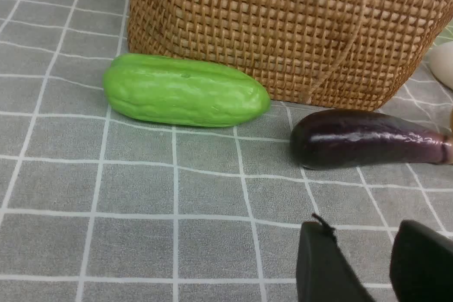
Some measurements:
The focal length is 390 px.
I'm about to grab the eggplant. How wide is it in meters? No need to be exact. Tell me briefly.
For the eggplant, the width is 0.04 m.

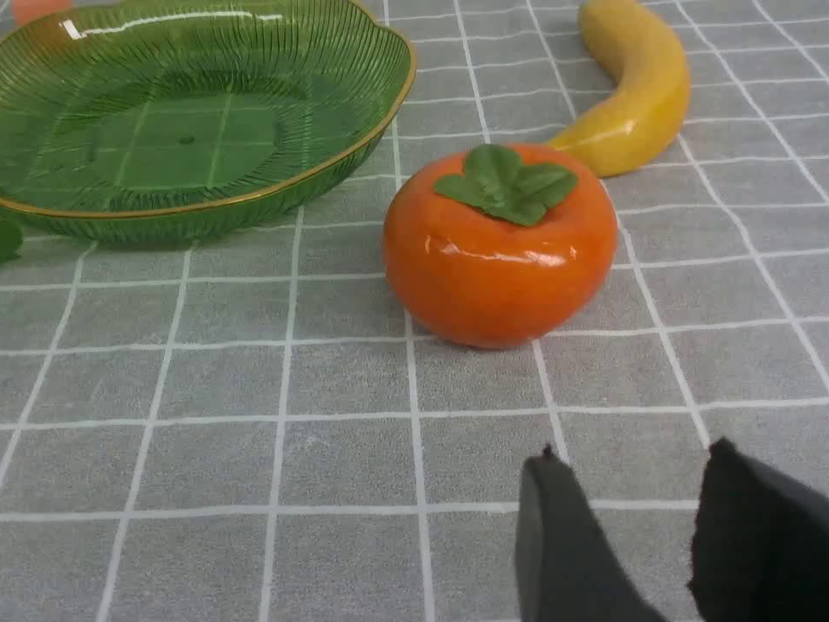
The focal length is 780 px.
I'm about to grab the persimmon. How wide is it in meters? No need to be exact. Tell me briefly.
For the persimmon, the width is 0.08 m.

